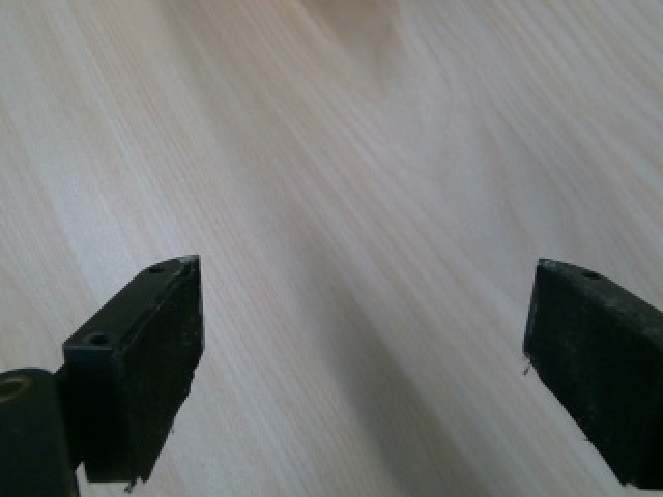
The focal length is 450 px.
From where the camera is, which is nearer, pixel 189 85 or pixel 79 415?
pixel 79 415

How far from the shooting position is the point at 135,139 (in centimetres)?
17.0

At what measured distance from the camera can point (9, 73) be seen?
179 millimetres

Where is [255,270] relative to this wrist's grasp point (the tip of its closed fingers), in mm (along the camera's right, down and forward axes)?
(-33, 1, 47)

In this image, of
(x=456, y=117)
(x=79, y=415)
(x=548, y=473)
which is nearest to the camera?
(x=79, y=415)

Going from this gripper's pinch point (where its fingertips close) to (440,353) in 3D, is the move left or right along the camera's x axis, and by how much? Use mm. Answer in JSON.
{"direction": "right", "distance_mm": 30}

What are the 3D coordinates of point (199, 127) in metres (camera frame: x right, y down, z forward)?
(-0.050, -0.046, 0.169)

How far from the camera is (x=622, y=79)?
163 mm

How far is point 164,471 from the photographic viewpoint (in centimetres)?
15.0

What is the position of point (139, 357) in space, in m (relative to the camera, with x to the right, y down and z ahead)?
(-0.029, 0.017, 0.068)

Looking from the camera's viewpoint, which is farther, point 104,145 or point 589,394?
point 104,145

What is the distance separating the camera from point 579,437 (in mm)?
145

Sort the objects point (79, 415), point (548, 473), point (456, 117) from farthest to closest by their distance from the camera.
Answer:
point (456, 117)
point (548, 473)
point (79, 415)

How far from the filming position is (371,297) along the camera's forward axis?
15.6 cm

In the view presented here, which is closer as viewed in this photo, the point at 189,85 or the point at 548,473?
the point at 548,473

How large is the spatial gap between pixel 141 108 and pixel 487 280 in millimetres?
144

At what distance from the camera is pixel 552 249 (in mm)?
155

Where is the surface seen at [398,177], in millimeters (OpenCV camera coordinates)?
(24, -26, 161)

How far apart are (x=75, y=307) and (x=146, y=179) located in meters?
0.053

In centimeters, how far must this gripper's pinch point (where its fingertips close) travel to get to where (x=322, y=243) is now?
4.8

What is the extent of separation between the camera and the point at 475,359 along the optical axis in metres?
0.151

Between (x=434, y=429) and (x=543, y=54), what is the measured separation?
0.139 metres

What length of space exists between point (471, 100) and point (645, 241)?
0.076 meters

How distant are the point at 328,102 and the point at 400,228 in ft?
0.179

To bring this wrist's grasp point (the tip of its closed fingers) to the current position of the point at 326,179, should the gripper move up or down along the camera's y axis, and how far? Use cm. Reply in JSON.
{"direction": "up", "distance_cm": 3.2}

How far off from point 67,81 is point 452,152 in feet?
0.503

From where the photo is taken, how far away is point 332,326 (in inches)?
6.09
